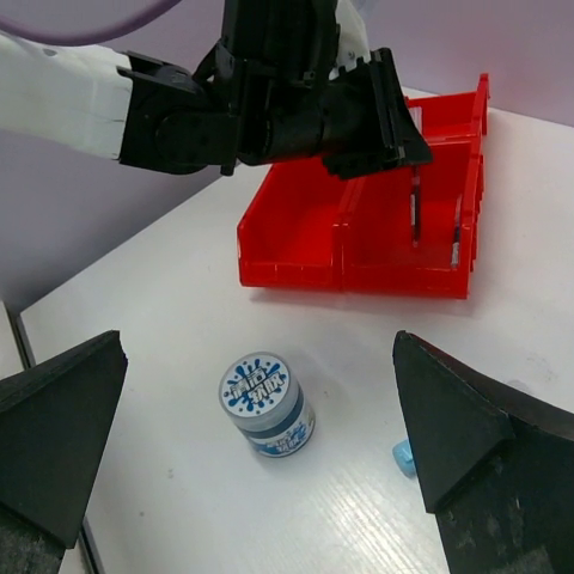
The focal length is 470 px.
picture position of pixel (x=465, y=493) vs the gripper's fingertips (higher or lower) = lower
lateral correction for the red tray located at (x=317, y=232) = right
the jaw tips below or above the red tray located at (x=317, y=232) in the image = below
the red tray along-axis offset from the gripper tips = 34.4 cm
